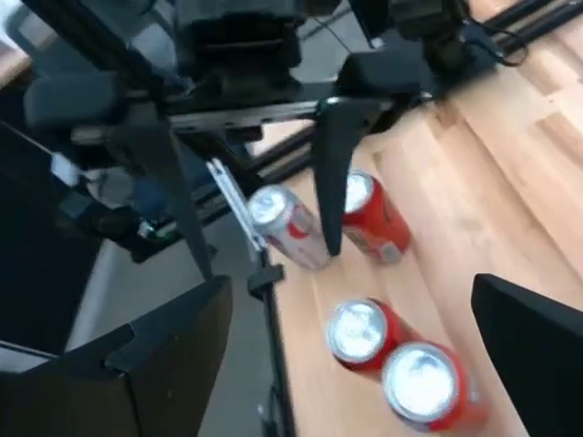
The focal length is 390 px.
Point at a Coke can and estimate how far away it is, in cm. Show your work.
Location: (432, 395)
Edges: (392, 409), (467, 372)
Size in the image = √((467 − 392)² + (409 − 372)²) = 84 px
True size ≈ 6.1 cm
Distance = focal length × true size / size in the image = 390 × 6.1 / 84 = 28.3 cm
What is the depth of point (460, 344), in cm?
39.9
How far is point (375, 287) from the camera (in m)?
0.478
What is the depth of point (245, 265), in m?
0.620
